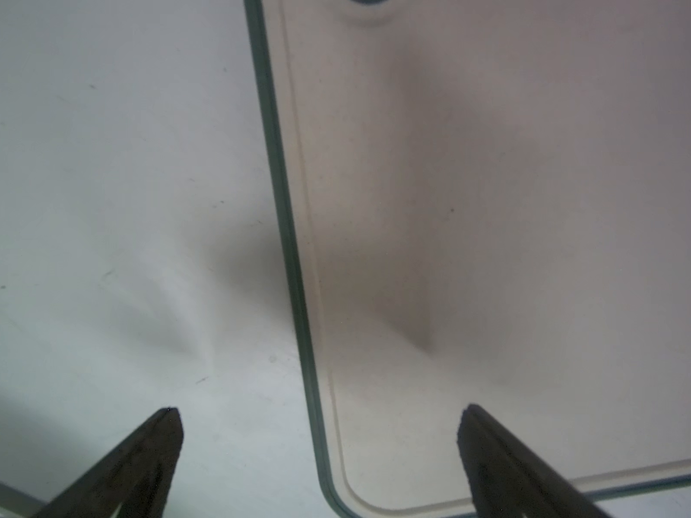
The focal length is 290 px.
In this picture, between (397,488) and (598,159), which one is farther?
(397,488)

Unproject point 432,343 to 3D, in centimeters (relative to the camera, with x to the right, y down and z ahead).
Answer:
(3.6, 3.3, 12.7)

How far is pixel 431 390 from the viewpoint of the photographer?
133mm

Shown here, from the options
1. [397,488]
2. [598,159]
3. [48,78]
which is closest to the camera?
[48,78]

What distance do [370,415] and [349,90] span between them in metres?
0.124

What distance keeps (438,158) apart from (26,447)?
0.206m

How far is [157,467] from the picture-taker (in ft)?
0.257

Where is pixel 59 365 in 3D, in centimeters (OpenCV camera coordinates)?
(-11.6, 4.1, 10.9)

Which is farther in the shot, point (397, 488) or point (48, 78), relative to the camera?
point (397, 488)

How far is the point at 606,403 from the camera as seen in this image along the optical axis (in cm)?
14.4

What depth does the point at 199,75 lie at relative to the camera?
0.302 ft

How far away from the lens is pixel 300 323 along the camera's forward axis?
0.387 ft

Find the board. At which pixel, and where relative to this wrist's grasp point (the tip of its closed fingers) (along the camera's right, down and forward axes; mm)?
[495, 224], offset (65, -62, 21)

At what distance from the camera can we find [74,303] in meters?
0.104

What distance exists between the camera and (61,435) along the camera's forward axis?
11.7 cm

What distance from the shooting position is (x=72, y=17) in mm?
84

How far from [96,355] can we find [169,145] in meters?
0.085

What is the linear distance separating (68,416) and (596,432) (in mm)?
239
